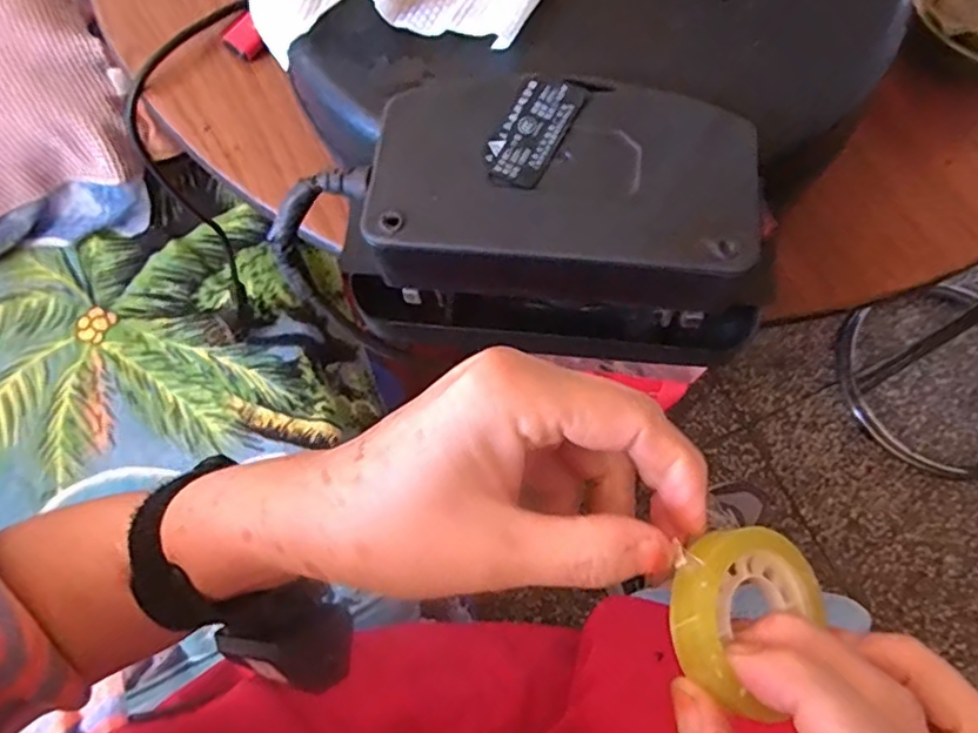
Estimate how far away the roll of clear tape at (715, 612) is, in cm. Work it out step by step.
Edge pixels: (747, 527), (747, 719)
True size ≈ 6.0 cm
Size in the image = 719 - 527 = 192 px
Focal length ≈ 670 px
Depth = focal length · true size / size in the image = 670 · 6.0 / 192 = 20.9 cm
